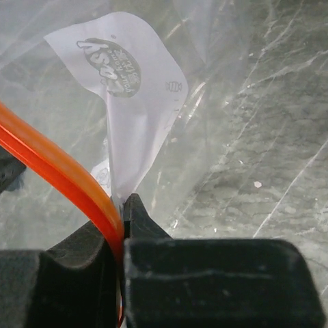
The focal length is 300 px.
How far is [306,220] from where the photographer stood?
301 millimetres

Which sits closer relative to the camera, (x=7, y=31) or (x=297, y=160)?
(x=297, y=160)

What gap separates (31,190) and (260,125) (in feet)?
1.219

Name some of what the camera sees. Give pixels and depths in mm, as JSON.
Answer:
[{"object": "zipper", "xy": [13, 137], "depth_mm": 85}]

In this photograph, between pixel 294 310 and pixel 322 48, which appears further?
pixel 322 48

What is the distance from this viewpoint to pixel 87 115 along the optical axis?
0.444m

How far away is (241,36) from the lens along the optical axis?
0.351m

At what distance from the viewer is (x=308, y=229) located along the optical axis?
29.9cm

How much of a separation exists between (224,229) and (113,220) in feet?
0.844

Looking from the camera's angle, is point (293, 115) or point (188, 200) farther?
point (188, 200)

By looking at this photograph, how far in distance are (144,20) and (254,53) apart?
0.168 meters

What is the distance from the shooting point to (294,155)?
0.312 m

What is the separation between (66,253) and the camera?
0.240 feet

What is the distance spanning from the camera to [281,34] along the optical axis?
0.331 m

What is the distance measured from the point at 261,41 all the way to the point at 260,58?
20 mm

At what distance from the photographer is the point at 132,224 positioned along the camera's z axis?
0.097 m

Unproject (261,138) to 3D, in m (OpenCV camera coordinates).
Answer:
(0.104, -0.027, 0.328)

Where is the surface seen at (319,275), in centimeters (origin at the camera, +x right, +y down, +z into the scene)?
(14.5, 10.5, 29.0)
